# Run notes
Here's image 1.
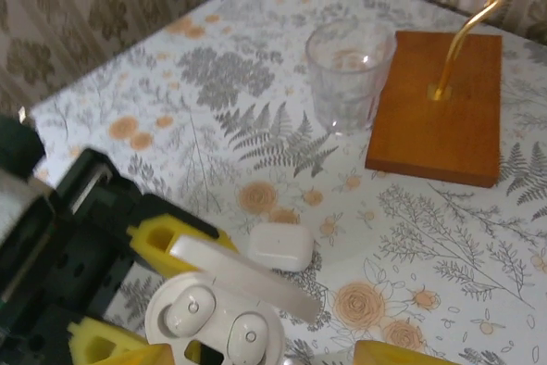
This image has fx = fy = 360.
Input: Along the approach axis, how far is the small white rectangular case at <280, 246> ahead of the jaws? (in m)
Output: 0.213
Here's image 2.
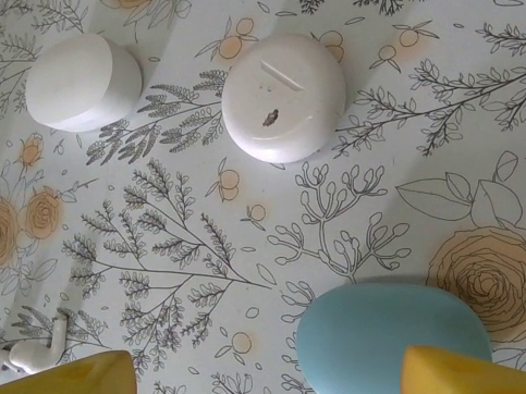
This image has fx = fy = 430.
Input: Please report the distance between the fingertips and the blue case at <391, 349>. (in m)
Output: 0.051
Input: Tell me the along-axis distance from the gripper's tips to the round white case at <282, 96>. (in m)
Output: 0.088
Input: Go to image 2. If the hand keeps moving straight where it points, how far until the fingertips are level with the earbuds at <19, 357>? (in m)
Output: 0.089
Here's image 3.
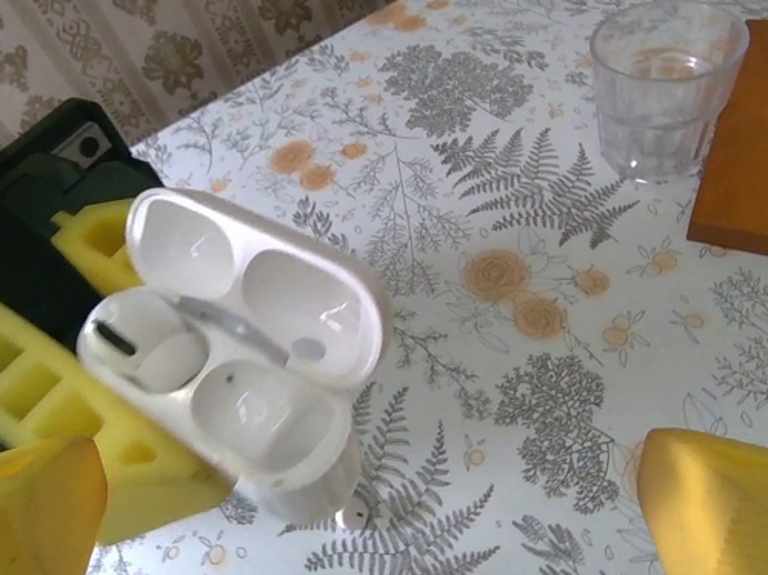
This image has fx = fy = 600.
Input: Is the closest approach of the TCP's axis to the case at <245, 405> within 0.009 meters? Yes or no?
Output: no
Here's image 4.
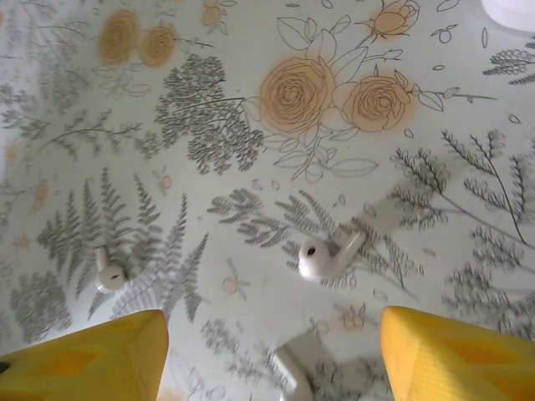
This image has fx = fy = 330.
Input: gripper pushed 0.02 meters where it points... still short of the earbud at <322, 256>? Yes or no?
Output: yes
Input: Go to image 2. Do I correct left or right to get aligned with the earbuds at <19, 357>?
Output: left
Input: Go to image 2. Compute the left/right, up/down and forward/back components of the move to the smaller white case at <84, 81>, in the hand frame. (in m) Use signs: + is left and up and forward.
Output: 0.082, 0.043, 0.131
